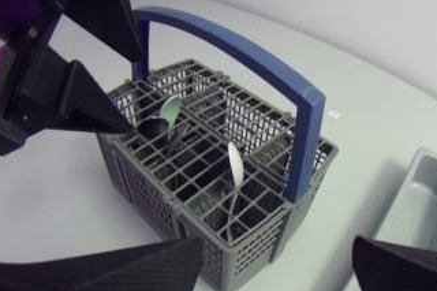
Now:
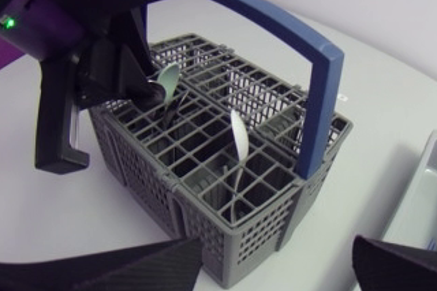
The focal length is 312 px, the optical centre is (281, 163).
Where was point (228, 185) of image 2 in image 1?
[225, 208]
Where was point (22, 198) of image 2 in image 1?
[31, 213]
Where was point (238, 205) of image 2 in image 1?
[234, 227]
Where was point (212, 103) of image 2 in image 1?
[210, 131]
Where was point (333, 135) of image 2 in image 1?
[321, 160]
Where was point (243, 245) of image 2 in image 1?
[239, 260]
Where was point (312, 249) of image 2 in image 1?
[302, 260]
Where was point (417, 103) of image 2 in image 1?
[406, 118]
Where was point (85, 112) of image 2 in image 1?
[92, 135]
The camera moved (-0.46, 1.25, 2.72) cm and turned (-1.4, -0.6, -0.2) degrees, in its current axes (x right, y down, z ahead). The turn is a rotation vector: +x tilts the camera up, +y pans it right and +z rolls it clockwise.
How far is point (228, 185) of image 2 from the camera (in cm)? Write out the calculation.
In image 1: (225, 208)
Lens distortion: small
Corrected for the turn = (225, 208) rotated by (1.4, 0.6, 0.2) degrees = (228, 200)
Shift in y = 200 - 185 = 15 px
Pixels from centre = 200 - 163 = 37 px
Depth = (focal length × move down - pixels from centre × move ahead) / shift = (312 × 1.25 - 37 × 2.72) / 15 = (390 - 100.64) / 15 = 289.36 / 15 = 19.3 cm
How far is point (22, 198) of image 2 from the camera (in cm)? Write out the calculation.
In image 1: (31, 213)
Lens distortion: too large to triangulate
Estimated depth ≈ 27.1 cm
